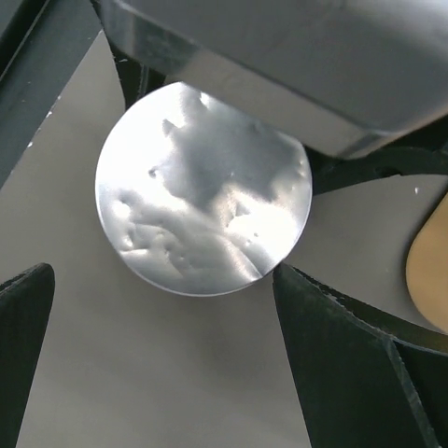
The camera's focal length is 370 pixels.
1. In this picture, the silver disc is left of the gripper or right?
Right
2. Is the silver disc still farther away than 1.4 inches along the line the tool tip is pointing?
No
